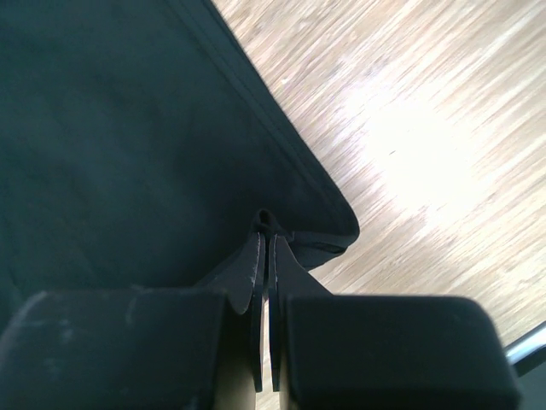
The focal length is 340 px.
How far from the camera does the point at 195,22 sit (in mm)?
211

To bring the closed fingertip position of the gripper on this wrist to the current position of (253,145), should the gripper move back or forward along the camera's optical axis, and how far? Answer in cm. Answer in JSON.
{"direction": "forward", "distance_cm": 7.1}

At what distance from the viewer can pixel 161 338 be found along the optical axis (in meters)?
0.03

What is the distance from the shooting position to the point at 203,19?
211 millimetres

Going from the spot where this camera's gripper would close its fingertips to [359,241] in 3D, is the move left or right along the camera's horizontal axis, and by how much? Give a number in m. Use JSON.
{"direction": "right", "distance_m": 0.062}

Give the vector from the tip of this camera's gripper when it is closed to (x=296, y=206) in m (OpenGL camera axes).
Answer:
(0.018, 0.017, -0.076)

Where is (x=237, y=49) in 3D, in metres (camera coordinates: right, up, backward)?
(-0.023, 0.099, -0.213)

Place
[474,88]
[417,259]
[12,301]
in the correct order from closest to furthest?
[474,88]
[417,259]
[12,301]

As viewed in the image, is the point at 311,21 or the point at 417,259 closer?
the point at 311,21

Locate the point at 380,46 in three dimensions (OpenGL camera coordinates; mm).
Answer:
(66, 98, -206)

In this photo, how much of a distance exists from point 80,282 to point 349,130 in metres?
0.23

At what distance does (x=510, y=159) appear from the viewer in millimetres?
211

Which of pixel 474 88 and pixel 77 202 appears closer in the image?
pixel 474 88

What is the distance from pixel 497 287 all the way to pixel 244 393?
0.22 metres

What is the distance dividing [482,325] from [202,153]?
8.22 inches

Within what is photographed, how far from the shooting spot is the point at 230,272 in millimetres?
99

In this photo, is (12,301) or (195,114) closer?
(195,114)

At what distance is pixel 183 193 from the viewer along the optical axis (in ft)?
0.76

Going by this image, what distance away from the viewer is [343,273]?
0.772ft

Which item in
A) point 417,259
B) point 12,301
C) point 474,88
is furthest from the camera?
point 12,301

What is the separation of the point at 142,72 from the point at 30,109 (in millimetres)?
86

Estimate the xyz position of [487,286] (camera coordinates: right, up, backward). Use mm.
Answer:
(147, -56, -227)

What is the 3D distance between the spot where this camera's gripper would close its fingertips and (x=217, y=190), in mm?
91

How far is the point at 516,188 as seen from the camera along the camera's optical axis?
0.701ft

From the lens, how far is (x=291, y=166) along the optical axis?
0.730 ft

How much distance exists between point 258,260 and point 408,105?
157 millimetres

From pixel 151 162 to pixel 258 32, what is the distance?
111 millimetres
